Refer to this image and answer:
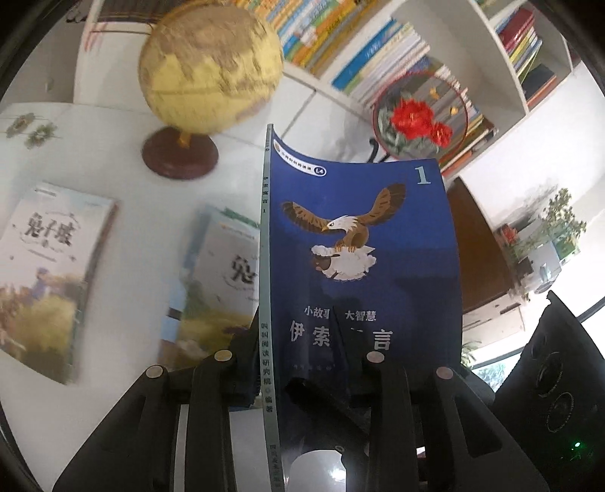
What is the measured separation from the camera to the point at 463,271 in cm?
52.6

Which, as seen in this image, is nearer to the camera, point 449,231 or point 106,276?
point 449,231

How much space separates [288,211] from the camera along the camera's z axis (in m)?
0.141

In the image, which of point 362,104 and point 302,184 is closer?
point 302,184

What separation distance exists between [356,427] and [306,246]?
0.347 ft

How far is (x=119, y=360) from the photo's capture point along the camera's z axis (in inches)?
6.45

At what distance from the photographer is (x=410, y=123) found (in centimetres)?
35.6

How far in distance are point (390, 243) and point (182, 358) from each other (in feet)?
0.698

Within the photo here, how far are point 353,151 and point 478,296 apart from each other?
1.613 feet

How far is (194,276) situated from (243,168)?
0.810ft

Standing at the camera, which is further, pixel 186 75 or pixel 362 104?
pixel 362 104

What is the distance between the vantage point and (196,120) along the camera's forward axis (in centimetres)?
21.4

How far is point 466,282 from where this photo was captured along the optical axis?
51.0 cm

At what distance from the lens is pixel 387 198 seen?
0.496 feet

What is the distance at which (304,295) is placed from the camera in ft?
0.450

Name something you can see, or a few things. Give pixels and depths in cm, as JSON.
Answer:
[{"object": "thin blue book", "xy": [359, 234], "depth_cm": 14.9}, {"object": "white table", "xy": [125, 181], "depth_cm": 25.5}, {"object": "yellow globe", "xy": [209, 67], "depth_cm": 16.0}]

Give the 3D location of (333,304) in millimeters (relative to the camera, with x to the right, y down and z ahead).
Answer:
(20, 31, 136)

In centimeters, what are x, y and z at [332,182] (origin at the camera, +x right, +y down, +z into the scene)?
(2.4, -4.9, 15.9)
